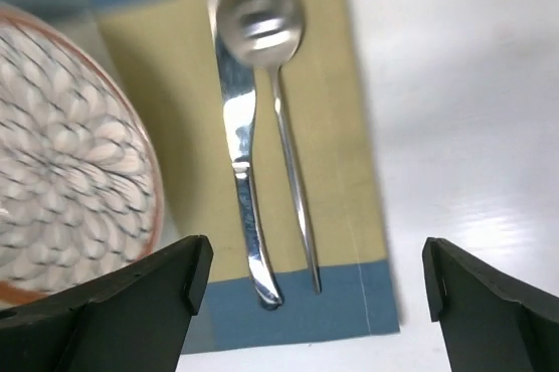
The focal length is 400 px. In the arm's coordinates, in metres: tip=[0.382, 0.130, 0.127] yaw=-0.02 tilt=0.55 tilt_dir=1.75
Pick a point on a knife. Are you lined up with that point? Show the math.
Knife: pixel (235, 75)
Where the gripper would land: (345, 166)
Error right in the image ≈ -0.070 m
Error up in the image ≈ 0.058 m
Image right, in the arm's axes = (cos(yaw), sin(yaw)) = (cos(-0.02), sin(-0.02)) = (1.000, -0.020)
Image up, in the arm's axes = (-sin(yaw), cos(yaw)) = (0.020, 1.000)
Move = error right × image right + error up × image up = -0.070 × (1.000, -0.020) + 0.058 × (0.020, 1.000) = (-0.069, 0.059) m
Target = tip + move = (0.382, 0.130) + (-0.069, 0.059) = (0.313, 0.189) m
Length of the move = √((-0.069)² + 0.059²) = 0.091 m
Lined up (within 0.02 m)? 0.091 ≥ 0.02, so no
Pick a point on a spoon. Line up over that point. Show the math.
Spoon: pixel (259, 17)
Where the gripper would land: (345, 166)
Error right in the image ≈ -0.052 m
Error up in the image ≈ 0.091 m
Image right, in the arm's axes = (cos(yaw), sin(yaw)) = (cos(-0.02), sin(-0.02)) = (1.000, -0.020)
Image up, in the arm's axes = (-sin(yaw), cos(yaw)) = (0.020, 1.000)
Move = error right × image right + error up × image up = -0.052 × (1.000, -0.020) + 0.091 × (0.020, 1.000) = (-0.050, 0.092) m
Target = tip + move = (0.382, 0.130) + (-0.050, 0.092) = (0.332, 0.222) m
Length of the move = √((-0.050)² + 0.092²) = 0.105 m
Lined up before moving (within 0.02 m)? 0.105 ≥ 0.02, so no
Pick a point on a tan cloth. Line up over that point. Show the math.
Tan cloth: pixel (159, 42)
Where the gripper would land: (345, 166)
Error right in the image ≈ -0.120 m
Error up in the image ≈ 0.078 m
Image right, in the arm's axes = (cos(yaw), sin(yaw)) = (cos(-0.02), sin(-0.02)) = (1.000, -0.020)
Image up, in the arm's axes = (-sin(yaw), cos(yaw)) = (0.020, 1.000)
Move = error right × image right + error up × image up = -0.120 × (1.000, -0.020) + 0.078 × (0.020, 1.000) = (-0.118, 0.080) m
Target = tip + move = (0.382, 0.130) + (-0.118, 0.080) = (0.264, 0.210) m
Length of the move = √((-0.118)² + 0.080²) = 0.143 m
Lined up before moving (within 0.02 m)? 0.143 ≥ 0.02, so no
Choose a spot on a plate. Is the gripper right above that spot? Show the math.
Plate: pixel (81, 189)
Where the gripper would land: (345, 166)
Error right in the image ≈ -0.190 m
Error up in the image ≈ -0.021 m
Image right, in the arm's axes = (cos(yaw), sin(yaw)) = (cos(-0.02), sin(-0.02)) = (1.000, -0.020)
Image up, in the arm's axes = (-sin(yaw), cos(yaw)) = (0.020, 1.000)
Move = error right × image right + error up × image up = -0.190 × (1.000, -0.020) + (-0.021) × (0.020, 1.000) = (-0.190, -0.017) m
Target = tip + move = (0.382, 0.130) + (-0.190, -0.017) = (0.192, 0.113) m
Length of the move = √((-0.190)² + (-0.017)²) = 0.191 m
Lined up (within 0.02 m)? 0.191 ≥ 0.02, so no
